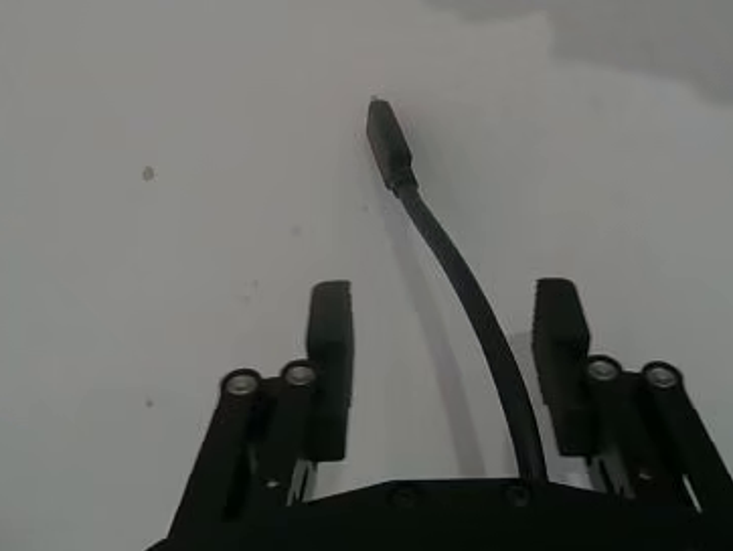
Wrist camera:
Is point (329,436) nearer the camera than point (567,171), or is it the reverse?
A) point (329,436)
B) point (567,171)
A
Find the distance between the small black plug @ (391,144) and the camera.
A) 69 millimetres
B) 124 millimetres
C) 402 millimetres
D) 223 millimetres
D
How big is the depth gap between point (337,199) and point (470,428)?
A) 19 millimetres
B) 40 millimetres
B
